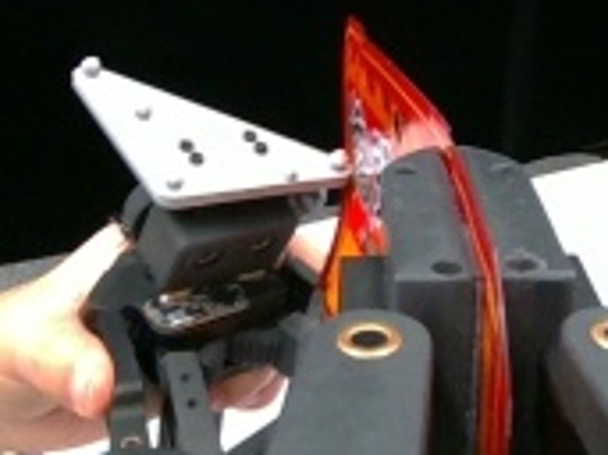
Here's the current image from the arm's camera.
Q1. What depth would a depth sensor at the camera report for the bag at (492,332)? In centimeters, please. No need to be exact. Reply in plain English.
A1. That's 8 cm.

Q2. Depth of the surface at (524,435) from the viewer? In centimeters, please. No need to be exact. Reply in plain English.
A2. Maybe 8 cm.

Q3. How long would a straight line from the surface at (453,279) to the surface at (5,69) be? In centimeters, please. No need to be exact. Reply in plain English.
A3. Roughly 130 cm.

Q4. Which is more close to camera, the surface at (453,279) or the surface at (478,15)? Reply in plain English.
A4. Going with the surface at (453,279).

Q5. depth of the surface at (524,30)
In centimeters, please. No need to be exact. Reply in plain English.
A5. It's roughly 148 cm from the lens.

